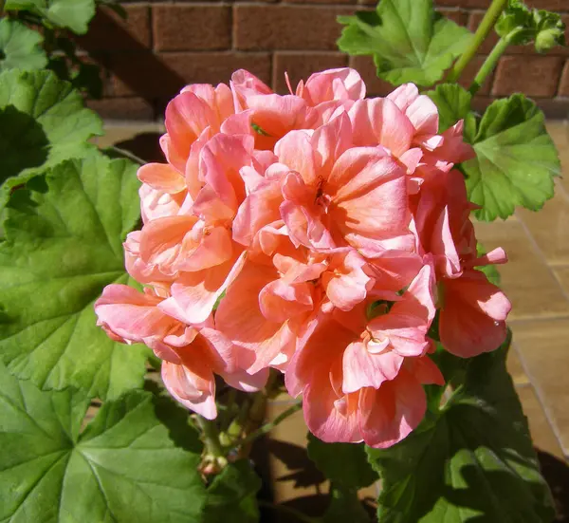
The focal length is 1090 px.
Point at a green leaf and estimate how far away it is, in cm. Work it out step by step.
Pixel: (511, 159)
Edges: (502, 217), (522, 95)
Span in the image = √((522 − 502)² + (217 − 95)²) = 124 px
Physical span ≈ 4.5 cm
Depth = focal length × physical span / span in the image = 1090 × 4.5 / 124 = 39.6 cm
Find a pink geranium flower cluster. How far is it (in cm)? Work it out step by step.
Pixel: (308, 253)
Edges: (140, 191), (504, 327)
Span in the image = √((504 − 140)² + (327 − 191)²) = 389 px
Physical span ≈ 9.7 cm
Depth = focal length × physical span / span in the image = 1090 × 9.7 / 389 = 27.2 cm
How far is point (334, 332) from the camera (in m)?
0.27
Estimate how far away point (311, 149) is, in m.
0.27
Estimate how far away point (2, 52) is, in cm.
44.7
